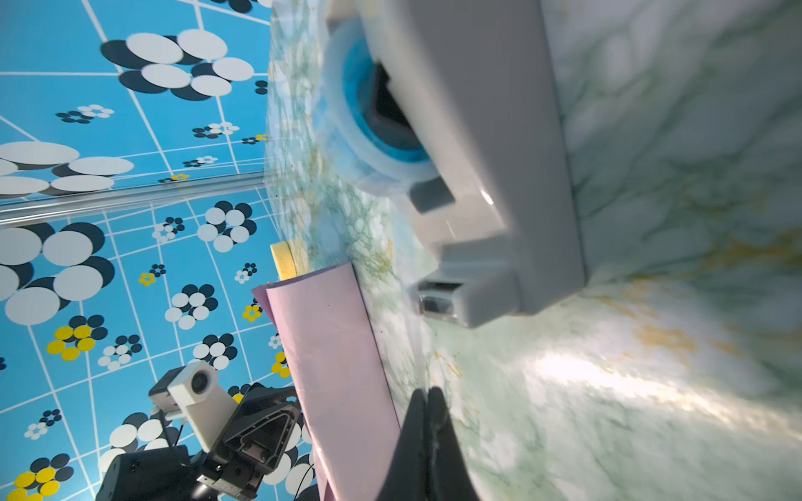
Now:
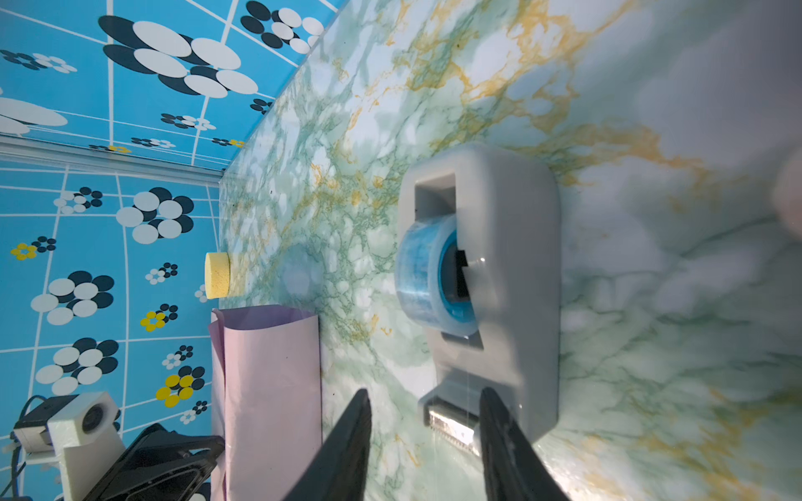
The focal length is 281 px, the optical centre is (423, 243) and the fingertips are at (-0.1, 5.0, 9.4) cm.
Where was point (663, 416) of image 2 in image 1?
[745, 205]
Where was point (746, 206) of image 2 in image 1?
out of view
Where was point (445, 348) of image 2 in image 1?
[425, 223]
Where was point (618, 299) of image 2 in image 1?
[641, 52]
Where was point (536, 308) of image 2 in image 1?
[520, 119]
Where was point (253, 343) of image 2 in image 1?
[291, 296]
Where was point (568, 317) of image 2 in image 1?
[575, 126]
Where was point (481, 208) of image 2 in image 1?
out of view
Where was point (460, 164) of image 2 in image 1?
out of view
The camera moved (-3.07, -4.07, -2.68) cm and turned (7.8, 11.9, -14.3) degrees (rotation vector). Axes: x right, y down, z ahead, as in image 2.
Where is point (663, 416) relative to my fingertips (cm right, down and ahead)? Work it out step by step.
In image 1: (745, 205)
Lens distortion: small, but non-square pixels can throw off triangulation
Depth ≈ 9.8 cm
Right of the camera ≈ 8.4 cm
Down from the camera ≈ 5.8 cm
Offset = (right, down, depth) - fingertips = (8.4, 5.8, 9.8) - (-0.1, 5.0, 9.4) = (8.5, 0.8, 0.4) cm
Between the fingers? no
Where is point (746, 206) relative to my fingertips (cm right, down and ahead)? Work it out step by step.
In image 1: out of view, so can't triangulate
Depth ≈ 8.5 cm
Right of the camera = (x - centre x) · depth / focal length = (746 - 423) · 8.5 / 281 = 9.8 cm
Down from the camera = (y - centre y) · depth / focal length = (206 - 243) · 8.5 / 281 = -1.1 cm
Offset = (right, down, depth) - fingertips = (9.8, -1.1, 8.5) - (-0.1, 5.0, 9.4) = (9.9, -6.1, -0.9) cm
Between the fingers? no
